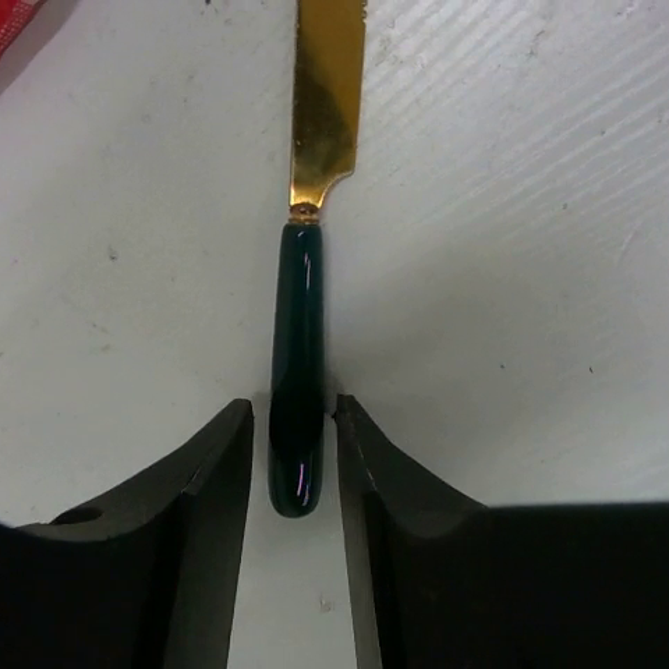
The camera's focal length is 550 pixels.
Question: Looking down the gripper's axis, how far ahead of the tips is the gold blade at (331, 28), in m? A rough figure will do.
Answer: 0.05

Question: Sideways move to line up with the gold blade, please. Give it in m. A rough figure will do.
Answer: right 0.01

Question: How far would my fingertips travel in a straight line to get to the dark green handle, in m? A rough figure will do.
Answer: 0.01

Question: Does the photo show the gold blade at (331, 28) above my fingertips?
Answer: yes

